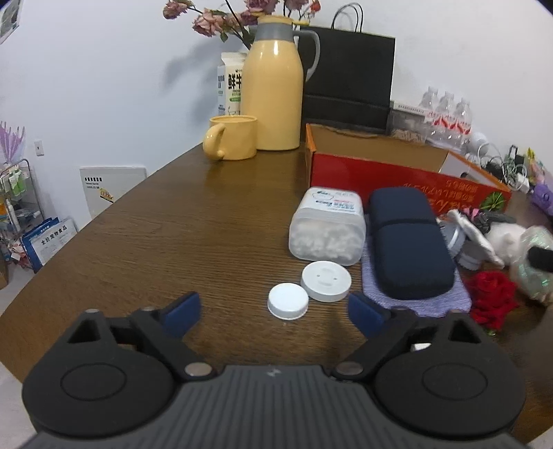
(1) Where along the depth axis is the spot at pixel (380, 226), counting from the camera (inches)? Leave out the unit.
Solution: 9.1
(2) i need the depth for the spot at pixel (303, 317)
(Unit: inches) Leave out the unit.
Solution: 7.1
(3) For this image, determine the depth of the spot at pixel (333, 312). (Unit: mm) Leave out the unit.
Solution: 184
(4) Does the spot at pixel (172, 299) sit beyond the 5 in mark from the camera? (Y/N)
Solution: Y
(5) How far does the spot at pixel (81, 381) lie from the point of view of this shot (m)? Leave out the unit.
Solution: 0.043
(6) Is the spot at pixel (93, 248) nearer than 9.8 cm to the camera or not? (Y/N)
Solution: N
